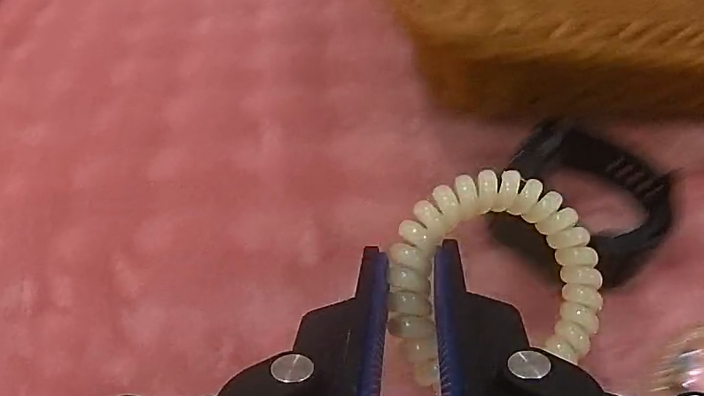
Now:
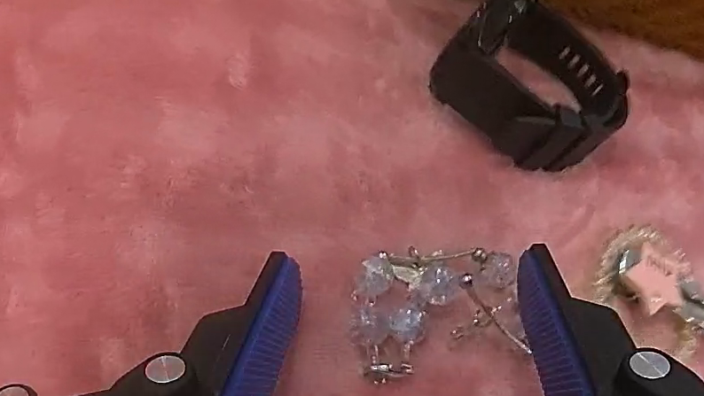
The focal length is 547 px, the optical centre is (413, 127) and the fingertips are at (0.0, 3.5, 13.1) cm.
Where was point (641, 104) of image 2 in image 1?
[701, 194]
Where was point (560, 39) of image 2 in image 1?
[608, 153]
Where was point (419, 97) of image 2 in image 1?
[477, 243]
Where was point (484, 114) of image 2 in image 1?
[537, 251]
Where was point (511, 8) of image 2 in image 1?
[545, 150]
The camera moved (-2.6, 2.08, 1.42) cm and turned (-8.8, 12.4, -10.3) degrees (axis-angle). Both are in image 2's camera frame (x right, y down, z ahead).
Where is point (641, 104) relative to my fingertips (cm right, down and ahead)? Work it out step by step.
Same point in image 1: (701, 194)
Lens distortion: too large to triangulate
Estimated depth ≈ 21.9 cm
Right of the camera ≈ 9.7 cm
Down from the camera ≈ -1.0 cm
From the fingertips = (right, down, depth) - fingertips = (9.7, -1.0, 21.9) - (0.0, 3.5, 13.1) = (9.7, -4.5, 8.8) cm
Would the fingertips close on that exact spot? no
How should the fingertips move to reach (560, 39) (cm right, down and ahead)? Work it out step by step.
Same point in image 1: (608, 153)
Lens distortion: small
With the camera's turn undone = (608, 153) rotated by (8.8, -12.4, 10.3) degrees = (483, 92)
Disparity in x = 483 - 560 = -77 px
Pixels from centre = 483 - 413 = 70 px
Depth = (focal length · move right - pixels from centre · move ahead) / disparity = (547 · (-2.6) - 70 · 1.42) / (-77) = (-1422.2 - 99.4) / (-77) = -1521.6 / (-77) = 19.8 cm
Right of the camera ≈ 5.5 cm
Down from the camera ≈ -3.3 cm
From the fingertips = (right, down, depth) - fingertips = (5.5, -3.3, 19.8) - (0.0, 3.5, 13.1) = (5.5, -6.8, 6.7) cm
Would the fingertips close on that exact spot? no
